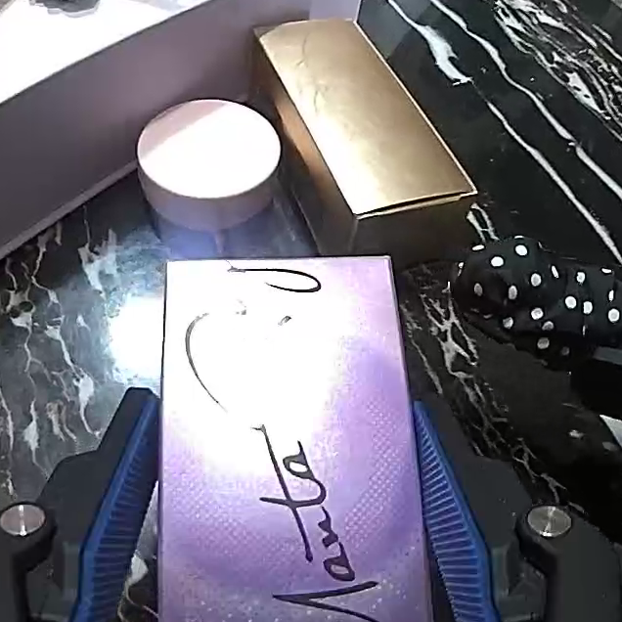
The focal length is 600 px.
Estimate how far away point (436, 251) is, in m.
0.207
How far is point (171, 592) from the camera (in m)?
0.095
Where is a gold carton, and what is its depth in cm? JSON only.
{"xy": [371, 136], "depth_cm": 19.3}
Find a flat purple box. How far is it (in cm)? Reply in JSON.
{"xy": [288, 449], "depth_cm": 11.0}
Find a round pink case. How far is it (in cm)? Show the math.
Pixel: (209, 165)
Edge pixels: (138, 166), (278, 166)
Span in the image = 278 - 138 = 140 px
Real span ~ 4.8 cm
Depth = focal length * real span / span in the image = 600 * 4.8 / 140 = 20.6 cm
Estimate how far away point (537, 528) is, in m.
0.074
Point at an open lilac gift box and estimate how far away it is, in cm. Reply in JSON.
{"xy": [107, 48], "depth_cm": 17.8}
